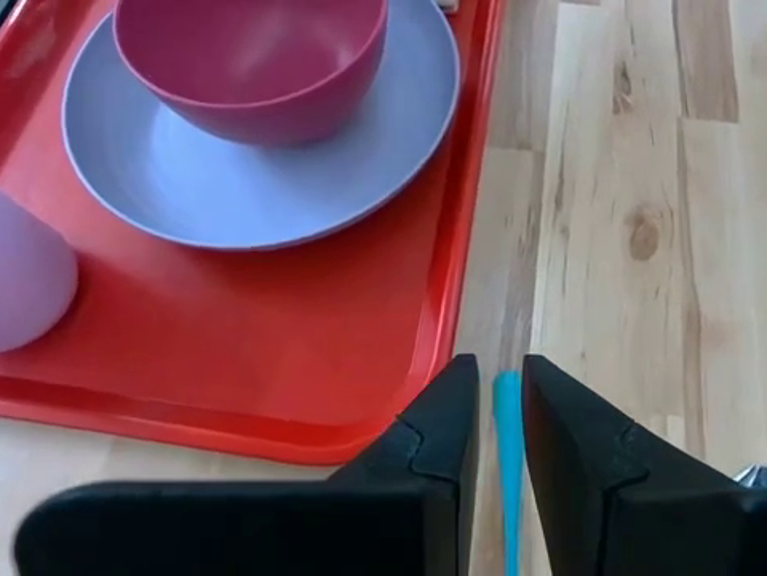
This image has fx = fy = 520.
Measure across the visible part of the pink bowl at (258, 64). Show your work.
Real size ≈ 12.9 cm
Edges: (133, 72), (374, 72)
Apparent size = 374 - 133 = 241 px
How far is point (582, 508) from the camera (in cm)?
7.0
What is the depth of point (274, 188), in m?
0.333
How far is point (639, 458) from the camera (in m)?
0.064
